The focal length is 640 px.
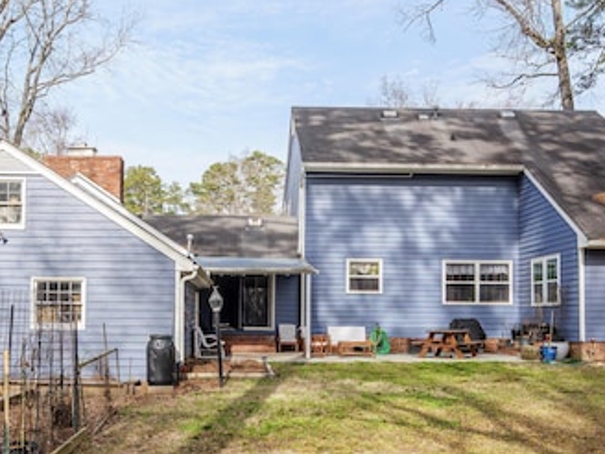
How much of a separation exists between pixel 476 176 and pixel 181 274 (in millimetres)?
10314

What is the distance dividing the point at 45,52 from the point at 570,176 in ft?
62.4

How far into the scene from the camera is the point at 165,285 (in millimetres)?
13025

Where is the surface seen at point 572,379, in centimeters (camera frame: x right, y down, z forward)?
(535, 307, 1301)

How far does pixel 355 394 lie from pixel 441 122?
44.4ft

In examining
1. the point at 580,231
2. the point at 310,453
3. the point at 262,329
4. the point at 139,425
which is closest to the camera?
the point at 310,453

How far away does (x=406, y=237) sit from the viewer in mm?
19100

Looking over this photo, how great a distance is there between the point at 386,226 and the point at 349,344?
368 cm

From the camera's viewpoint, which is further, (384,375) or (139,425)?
(384,375)

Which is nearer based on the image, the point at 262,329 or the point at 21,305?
the point at 21,305

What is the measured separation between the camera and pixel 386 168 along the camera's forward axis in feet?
62.6

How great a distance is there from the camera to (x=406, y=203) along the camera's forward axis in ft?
63.4

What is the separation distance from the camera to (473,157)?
1968 cm

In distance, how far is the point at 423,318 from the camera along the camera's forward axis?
61.6ft

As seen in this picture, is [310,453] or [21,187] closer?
[310,453]

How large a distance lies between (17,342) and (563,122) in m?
18.8

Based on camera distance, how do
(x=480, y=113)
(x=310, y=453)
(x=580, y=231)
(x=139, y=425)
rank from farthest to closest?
(x=480, y=113) > (x=580, y=231) > (x=139, y=425) > (x=310, y=453)

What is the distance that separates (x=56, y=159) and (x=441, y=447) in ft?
58.0

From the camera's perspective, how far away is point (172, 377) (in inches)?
483

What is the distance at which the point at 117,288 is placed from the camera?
12941 mm

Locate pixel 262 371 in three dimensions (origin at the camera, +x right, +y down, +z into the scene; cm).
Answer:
(-93, 337, 1450)

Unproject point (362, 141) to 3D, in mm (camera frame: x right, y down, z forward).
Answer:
(1818, -2636, 20593)

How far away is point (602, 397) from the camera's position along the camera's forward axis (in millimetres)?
10959
